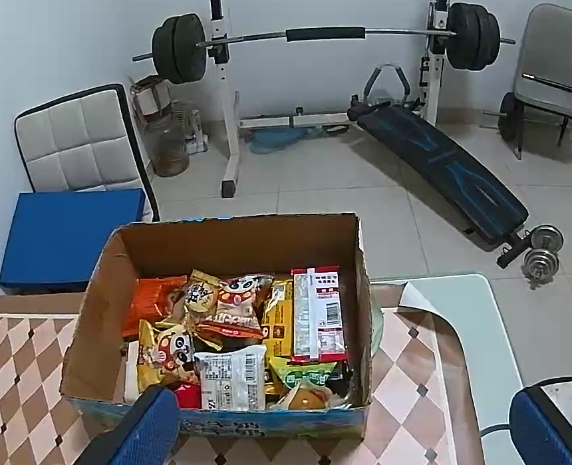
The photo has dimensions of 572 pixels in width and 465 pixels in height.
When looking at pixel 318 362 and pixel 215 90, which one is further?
pixel 215 90

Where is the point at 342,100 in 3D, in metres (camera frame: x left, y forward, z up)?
(-0.303, 2.241, 0.754)

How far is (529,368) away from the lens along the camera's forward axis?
44.94 inches

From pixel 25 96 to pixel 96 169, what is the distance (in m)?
0.392

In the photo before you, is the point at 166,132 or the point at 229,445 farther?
the point at 166,132

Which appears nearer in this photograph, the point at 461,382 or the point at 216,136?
the point at 461,382

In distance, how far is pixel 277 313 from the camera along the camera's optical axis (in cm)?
52.3

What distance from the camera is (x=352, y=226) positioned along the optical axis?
1.818 feet

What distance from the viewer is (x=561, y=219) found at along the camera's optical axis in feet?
5.318

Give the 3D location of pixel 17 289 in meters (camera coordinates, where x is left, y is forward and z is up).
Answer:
(0.857, 1.086, -0.155)

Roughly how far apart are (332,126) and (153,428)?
92.44 inches

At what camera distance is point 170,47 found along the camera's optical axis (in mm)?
1676

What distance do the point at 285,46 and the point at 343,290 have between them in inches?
71.25

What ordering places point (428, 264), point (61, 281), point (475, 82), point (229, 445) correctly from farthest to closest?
point (475, 82) → point (428, 264) → point (61, 281) → point (229, 445)

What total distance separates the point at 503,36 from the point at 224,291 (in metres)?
2.165

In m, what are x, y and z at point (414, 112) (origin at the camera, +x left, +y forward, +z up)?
(-0.677, 2.079, 0.660)

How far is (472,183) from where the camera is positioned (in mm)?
1632

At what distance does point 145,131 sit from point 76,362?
1959mm

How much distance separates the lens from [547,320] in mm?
1261

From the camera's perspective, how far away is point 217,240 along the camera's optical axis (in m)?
0.586

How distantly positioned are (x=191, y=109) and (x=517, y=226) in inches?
72.05

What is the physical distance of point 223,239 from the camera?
0.585 meters

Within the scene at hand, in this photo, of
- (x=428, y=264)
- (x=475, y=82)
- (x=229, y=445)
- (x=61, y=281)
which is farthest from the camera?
(x=475, y=82)
